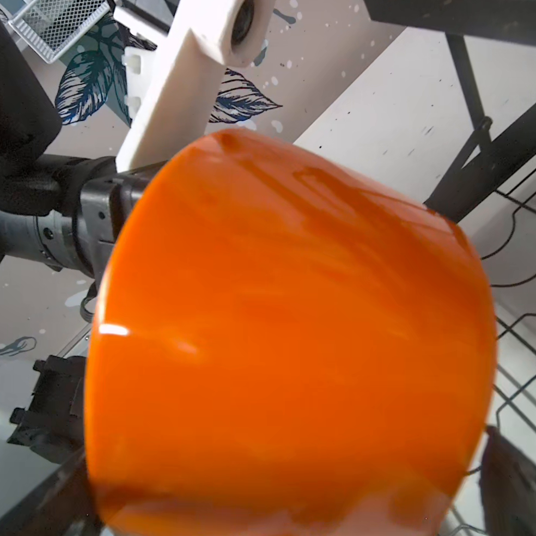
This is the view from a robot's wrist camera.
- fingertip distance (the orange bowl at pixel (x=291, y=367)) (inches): 1.6
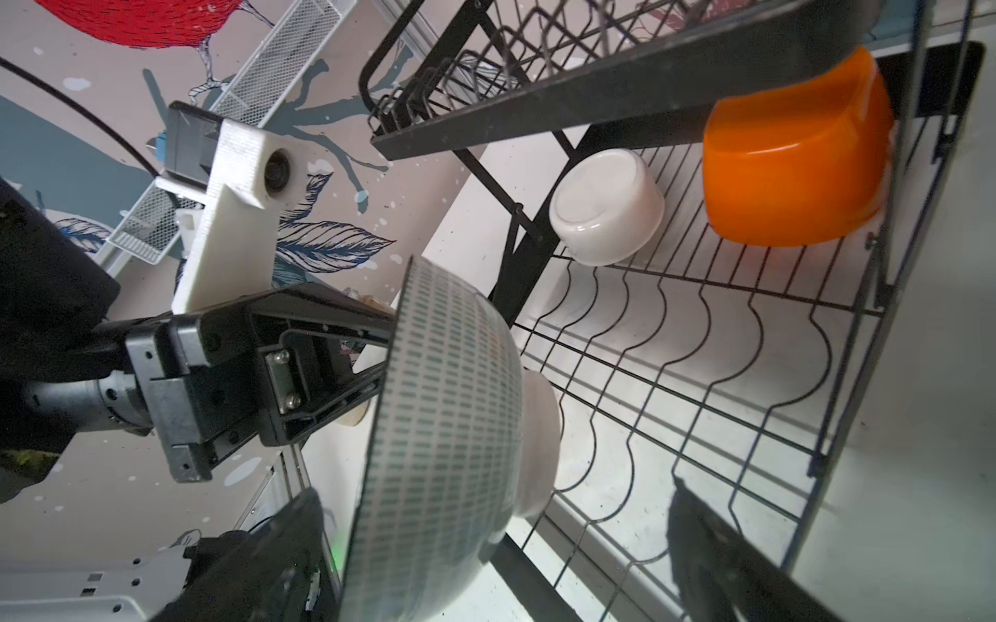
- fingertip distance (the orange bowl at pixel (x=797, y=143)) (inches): 10.3
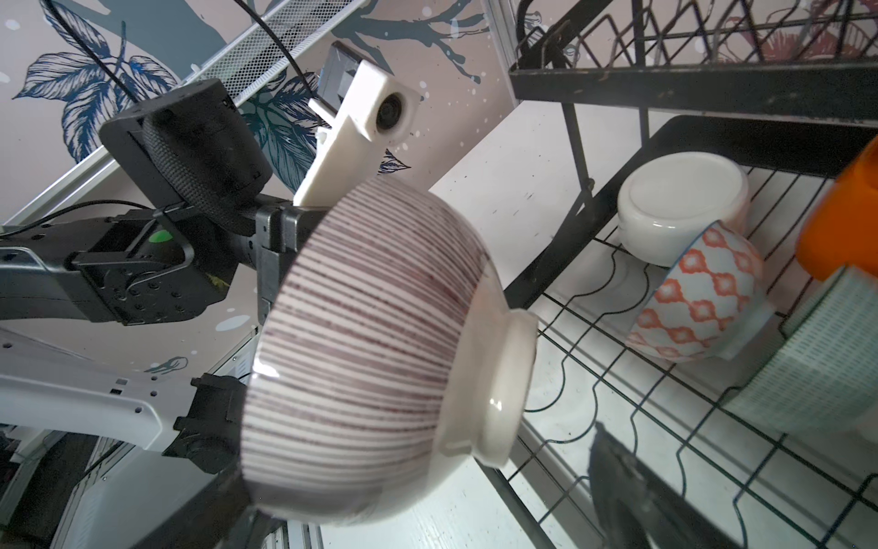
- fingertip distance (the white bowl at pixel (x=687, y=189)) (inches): 13.1
